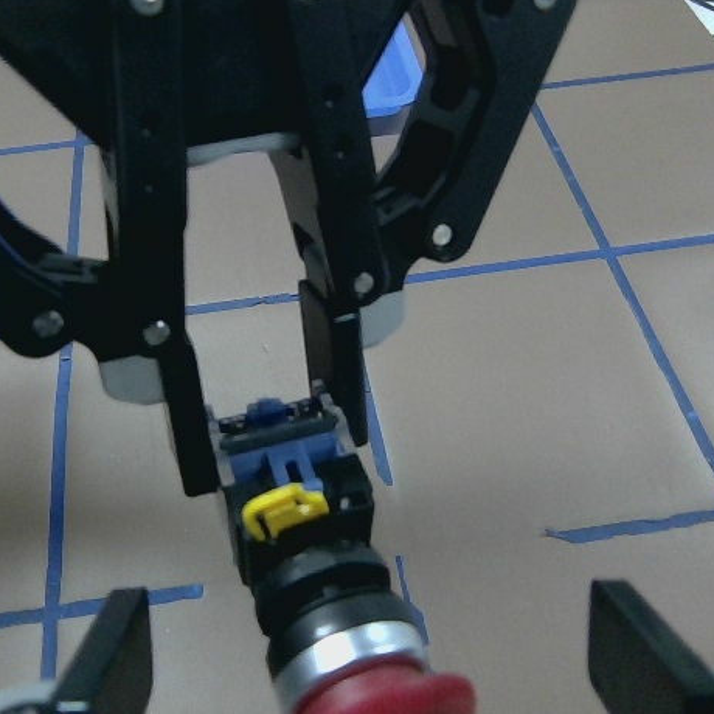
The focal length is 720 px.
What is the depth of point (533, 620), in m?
0.466
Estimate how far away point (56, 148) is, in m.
0.743
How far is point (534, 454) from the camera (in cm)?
53.0
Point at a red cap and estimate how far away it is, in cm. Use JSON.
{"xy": [390, 686], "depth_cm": 15.4}
